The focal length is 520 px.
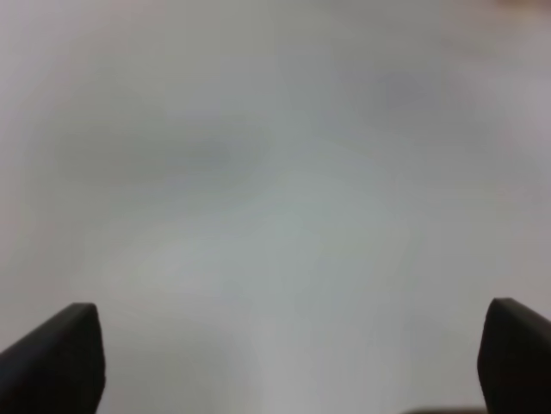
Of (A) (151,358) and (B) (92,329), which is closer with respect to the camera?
(B) (92,329)

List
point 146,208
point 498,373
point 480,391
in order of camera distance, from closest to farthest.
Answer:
point 498,373, point 480,391, point 146,208

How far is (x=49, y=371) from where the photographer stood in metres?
0.098

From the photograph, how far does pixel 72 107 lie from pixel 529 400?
17.87 inches

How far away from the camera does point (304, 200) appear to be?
43.1cm

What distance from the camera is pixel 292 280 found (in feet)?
1.293

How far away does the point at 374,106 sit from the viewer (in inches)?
19.11

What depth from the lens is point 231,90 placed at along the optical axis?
488mm

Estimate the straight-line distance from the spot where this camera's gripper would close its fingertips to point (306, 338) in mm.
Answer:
255

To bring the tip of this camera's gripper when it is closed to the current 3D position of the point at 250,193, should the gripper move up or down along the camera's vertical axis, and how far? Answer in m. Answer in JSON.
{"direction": "up", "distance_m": 0.044}

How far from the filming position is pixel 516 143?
1.541 feet

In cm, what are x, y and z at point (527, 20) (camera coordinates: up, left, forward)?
(18.7, -24.4, 52.0)

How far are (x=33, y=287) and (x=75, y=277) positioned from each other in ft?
0.097

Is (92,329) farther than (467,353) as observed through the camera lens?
No

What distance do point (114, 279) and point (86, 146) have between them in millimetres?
130

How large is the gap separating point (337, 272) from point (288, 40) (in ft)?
0.824

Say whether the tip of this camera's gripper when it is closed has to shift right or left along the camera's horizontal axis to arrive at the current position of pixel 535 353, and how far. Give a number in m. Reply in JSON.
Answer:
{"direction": "right", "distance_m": 0.045}

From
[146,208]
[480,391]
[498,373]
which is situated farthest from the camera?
[146,208]

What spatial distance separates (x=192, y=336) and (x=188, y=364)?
0.019 m

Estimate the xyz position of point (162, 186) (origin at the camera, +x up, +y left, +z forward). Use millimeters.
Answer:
(19, 98, 433)

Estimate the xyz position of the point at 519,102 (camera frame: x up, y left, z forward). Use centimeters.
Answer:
(10.1, -22.4, 49.5)

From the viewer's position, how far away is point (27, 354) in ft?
0.313

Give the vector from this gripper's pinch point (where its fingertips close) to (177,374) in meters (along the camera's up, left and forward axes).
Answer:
(-0.081, 0.073, 0.231)

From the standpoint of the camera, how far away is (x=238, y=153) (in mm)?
453

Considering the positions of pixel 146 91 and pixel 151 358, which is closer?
pixel 151 358

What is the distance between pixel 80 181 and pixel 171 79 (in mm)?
131

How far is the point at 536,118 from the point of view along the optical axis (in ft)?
1.593
